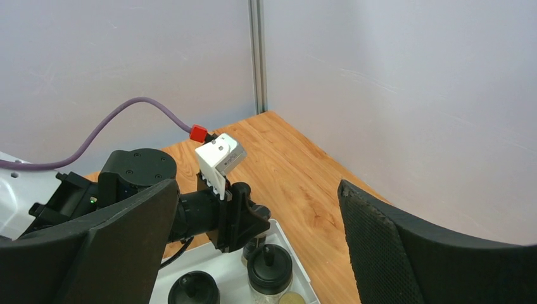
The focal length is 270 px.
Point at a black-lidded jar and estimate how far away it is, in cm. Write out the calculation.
Location: (269, 266)
Endpoints: (247, 273), (292, 273)
Apparent size = 292 − 247 = 45 px
Real size ≈ 5.8 cm
Depth = focal length × real size ÷ apparent size = 270 × 5.8 ÷ 45 = 34.8 cm
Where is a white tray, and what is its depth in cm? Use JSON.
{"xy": [204, 259], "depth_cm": 49.1}
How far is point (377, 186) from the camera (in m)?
0.599
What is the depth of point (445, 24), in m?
0.371
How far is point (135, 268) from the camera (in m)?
0.105
